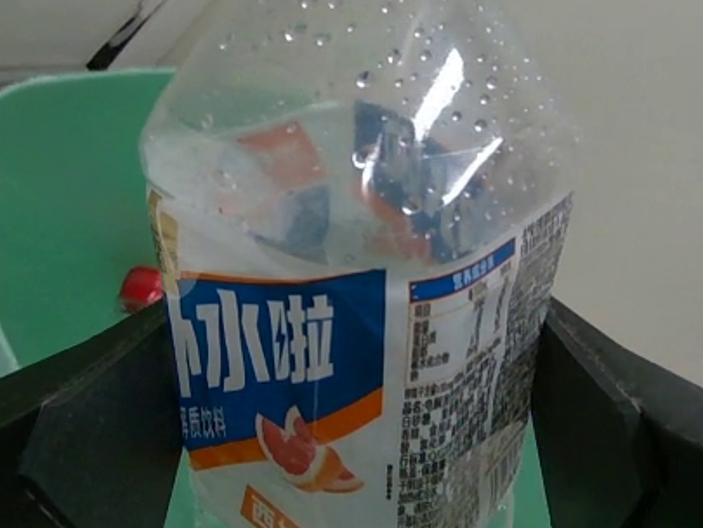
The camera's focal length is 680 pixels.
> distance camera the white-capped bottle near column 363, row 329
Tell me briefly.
The white-capped bottle near column 363, row 329 is at a depth of 0.098m.
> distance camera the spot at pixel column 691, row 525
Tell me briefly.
The spot at pixel column 691, row 525 is at a depth of 0.067m.
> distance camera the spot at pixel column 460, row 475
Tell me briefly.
The spot at pixel column 460, row 475 is at a depth of 0.119m.
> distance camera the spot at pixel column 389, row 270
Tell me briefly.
The spot at pixel column 389, row 270 is at a depth of 0.095m.
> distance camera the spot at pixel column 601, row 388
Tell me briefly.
The spot at pixel column 601, row 388 is at a depth of 0.094m.
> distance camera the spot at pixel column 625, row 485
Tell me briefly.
The spot at pixel column 625, row 485 is at a depth of 0.086m.
